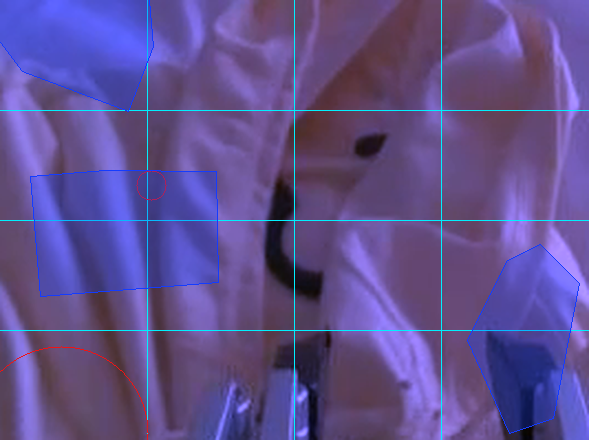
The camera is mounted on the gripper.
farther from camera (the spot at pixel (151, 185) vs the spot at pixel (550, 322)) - The spot at pixel (151, 185).
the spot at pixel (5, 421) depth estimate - 307mm.
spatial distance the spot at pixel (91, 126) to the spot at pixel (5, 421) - 146mm.
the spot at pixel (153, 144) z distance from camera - 415mm.
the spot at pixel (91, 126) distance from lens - 413mm.
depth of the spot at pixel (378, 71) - 434mm.
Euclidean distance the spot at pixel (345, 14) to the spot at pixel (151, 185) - 146mm.
